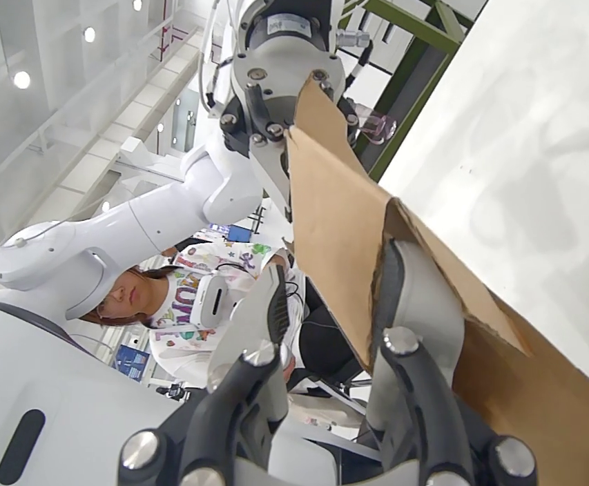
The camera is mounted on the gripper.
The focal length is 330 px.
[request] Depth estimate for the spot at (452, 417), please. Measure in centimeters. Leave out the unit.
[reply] 6
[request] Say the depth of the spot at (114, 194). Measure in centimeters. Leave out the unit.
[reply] 563
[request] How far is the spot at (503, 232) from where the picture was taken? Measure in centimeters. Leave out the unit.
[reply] 30
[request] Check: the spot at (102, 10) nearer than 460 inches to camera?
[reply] yes
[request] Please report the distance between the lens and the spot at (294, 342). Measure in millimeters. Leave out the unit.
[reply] 916
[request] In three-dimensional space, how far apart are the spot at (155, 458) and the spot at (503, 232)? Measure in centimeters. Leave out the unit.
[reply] 33
